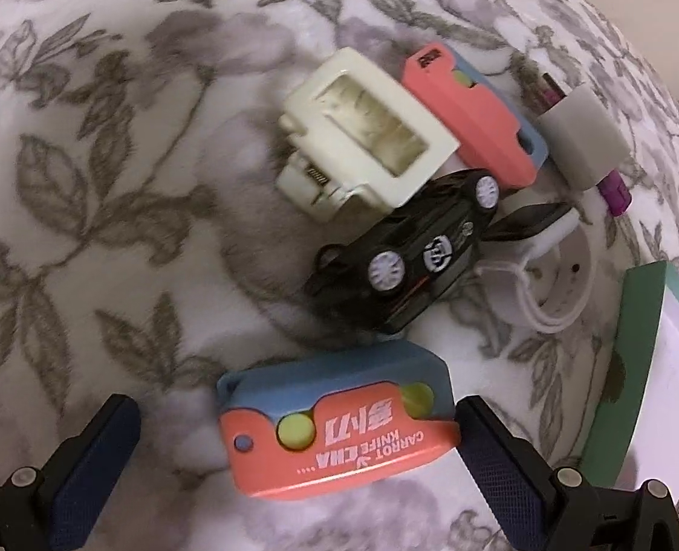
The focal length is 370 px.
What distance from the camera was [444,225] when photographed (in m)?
0.092

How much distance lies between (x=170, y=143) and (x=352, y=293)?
0.250ft

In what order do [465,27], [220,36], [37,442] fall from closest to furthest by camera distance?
[37,442] < [220,36] < [465,27]

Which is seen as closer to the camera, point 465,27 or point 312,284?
point 312,284

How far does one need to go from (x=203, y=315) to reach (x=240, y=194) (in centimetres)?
3.8

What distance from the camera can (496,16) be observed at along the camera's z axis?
6.27 inches

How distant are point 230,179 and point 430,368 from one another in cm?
8.0

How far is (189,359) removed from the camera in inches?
3.82

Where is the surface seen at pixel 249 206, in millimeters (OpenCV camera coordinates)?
(-27, -21, 109)

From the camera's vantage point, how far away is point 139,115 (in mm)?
105

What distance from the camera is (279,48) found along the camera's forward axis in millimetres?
122

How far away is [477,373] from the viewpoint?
0.390 ft

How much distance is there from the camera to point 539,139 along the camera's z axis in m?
0.118

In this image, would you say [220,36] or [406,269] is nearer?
[406,269]

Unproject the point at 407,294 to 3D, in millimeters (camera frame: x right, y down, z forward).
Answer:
(17, 5, 90)

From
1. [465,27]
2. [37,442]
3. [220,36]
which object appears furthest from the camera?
[465,27]

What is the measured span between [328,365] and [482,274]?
0.063m

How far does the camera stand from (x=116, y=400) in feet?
0.274

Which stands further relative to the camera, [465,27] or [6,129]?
[465,27]

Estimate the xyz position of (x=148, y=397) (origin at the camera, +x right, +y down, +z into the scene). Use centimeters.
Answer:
(-5.4, 3.5, 9.2)

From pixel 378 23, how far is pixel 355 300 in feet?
0.410

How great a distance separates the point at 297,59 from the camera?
0.402ft

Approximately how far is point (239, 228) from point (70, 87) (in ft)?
0.299
